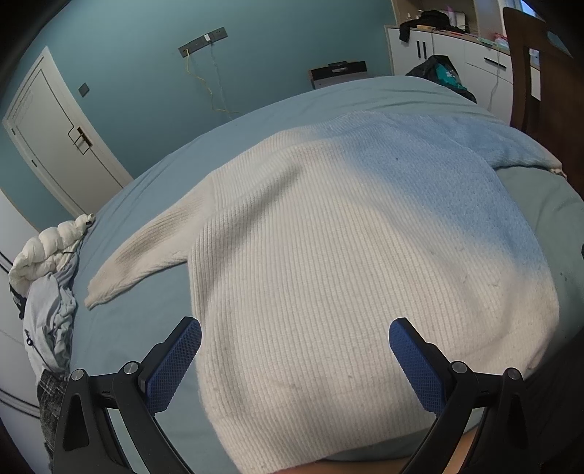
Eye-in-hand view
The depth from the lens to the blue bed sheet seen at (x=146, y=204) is 581 millimetres.
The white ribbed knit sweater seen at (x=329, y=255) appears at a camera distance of 300 millimetres.
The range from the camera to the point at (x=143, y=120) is 1236 millimetres.
